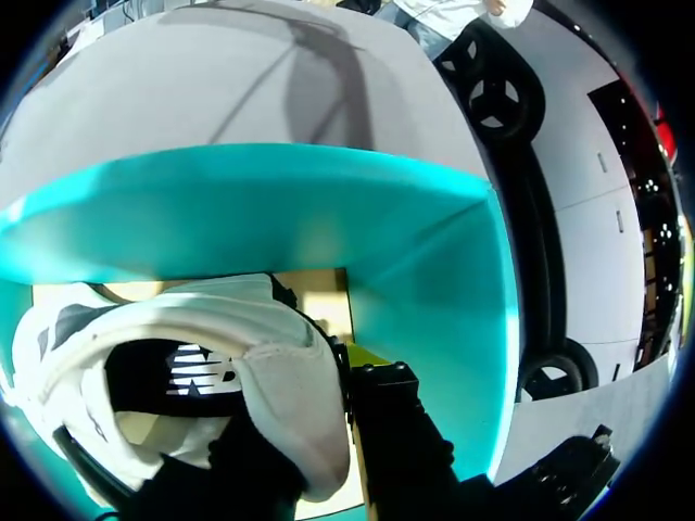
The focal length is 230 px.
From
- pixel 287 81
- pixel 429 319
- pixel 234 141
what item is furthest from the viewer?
pixel 287 81

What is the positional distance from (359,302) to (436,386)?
8.6 cm

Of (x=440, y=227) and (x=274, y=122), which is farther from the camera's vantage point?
(x=274, y=122)

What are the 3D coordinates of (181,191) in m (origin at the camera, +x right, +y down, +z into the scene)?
(-0.034, -0.015, 0.040)

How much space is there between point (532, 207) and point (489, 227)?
2.180 metres

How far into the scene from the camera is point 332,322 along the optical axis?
0.577ft

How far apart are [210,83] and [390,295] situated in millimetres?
291

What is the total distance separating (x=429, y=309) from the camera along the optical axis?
97 mm

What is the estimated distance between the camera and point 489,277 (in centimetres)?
6.7

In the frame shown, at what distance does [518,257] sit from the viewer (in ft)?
5.212

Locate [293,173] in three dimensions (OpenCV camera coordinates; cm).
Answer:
(-0.9, -1.7, 4.3)

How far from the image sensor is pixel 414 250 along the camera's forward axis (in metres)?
0.105

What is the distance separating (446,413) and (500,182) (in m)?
2.282

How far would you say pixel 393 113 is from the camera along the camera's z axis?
0.832 feet

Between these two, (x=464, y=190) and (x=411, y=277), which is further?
(x=411, y=277)

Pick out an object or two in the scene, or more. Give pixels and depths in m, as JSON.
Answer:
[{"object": "shoe", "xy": [164, 325], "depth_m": 0.073}]

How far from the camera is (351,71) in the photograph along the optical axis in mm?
246

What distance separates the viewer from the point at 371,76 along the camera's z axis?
10.16 inches
